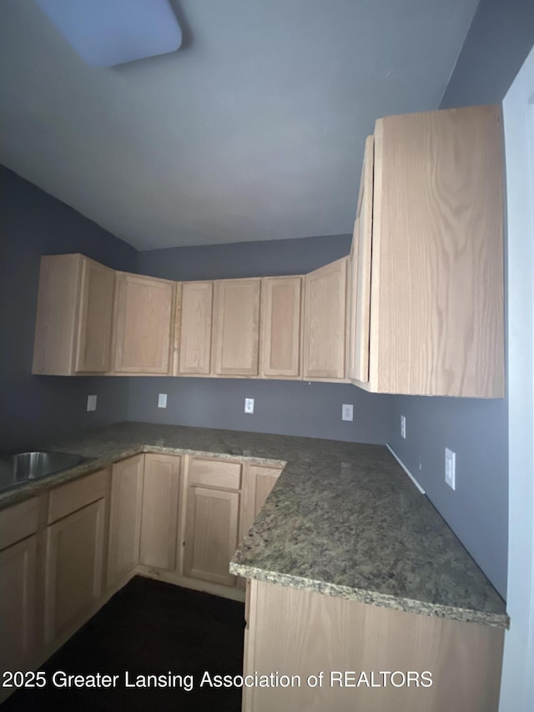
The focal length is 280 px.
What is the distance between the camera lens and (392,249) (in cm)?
70

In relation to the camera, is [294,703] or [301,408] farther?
[301,408]

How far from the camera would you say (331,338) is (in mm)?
1755

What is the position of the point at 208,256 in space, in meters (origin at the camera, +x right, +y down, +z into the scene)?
(-0.54, -0.91, 2.57)

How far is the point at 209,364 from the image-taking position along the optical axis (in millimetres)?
2256

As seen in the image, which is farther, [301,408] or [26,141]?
[301,408]

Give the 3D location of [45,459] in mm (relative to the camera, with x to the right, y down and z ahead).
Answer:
(-1321, 617, 1676)

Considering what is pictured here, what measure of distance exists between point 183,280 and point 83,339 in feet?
3.54

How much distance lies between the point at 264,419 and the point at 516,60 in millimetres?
2192

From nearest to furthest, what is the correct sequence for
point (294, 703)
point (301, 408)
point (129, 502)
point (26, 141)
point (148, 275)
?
point (294, 703)
point (26, 141)
point (129, 502)
point (301, 408)
point (148, 275)

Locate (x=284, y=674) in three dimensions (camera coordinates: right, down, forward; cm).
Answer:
(5, 87, 76)

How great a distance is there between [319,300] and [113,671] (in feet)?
7.24

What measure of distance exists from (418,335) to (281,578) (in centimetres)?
71

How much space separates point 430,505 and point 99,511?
1.73 metres

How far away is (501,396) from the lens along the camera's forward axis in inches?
25.5

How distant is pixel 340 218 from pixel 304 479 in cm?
178

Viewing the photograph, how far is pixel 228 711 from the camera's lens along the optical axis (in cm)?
121

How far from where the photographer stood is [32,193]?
1.76 m

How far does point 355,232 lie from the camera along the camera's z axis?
117cm

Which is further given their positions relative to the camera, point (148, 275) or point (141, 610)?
point (148, 275)

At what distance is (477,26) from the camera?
80cm

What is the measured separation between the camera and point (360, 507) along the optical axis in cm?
113

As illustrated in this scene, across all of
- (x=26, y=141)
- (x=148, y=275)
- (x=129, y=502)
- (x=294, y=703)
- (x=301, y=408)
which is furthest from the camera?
(x=148, y=275)
